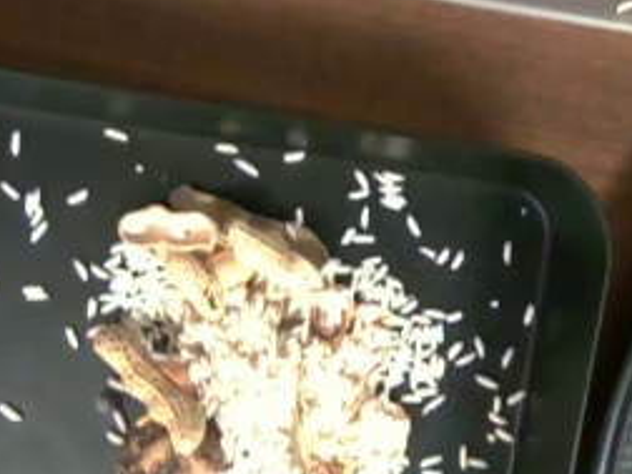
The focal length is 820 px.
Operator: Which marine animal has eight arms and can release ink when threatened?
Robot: An octopus
Operator: In this picture, how far from the camera is the scraps at <264, 382>, in mm? No need to be exact. Number only.
Robot: 241
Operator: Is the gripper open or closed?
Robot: The gripper is not clearly visible in the picture, so its state cannot be determined.
Operator: How far apart are the spot at pixel <490, 136> and the spot at pixel <515, 51> in real space, point to point, in mm? No need to be exact. Number only.
Robot: 27
Operator: Range to the spot at pixel <279, 312>, in mm? No need to be exact. Number only.
Robot: 249
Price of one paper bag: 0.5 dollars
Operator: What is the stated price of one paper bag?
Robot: 0.5 dollars
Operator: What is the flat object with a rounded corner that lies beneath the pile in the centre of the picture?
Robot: A black tray
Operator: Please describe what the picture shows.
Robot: The picture shows a dark tray on a brown wooden surface, holding a pile of peanut shells and many small white grains that resemble rice, with more grains scattered around it.
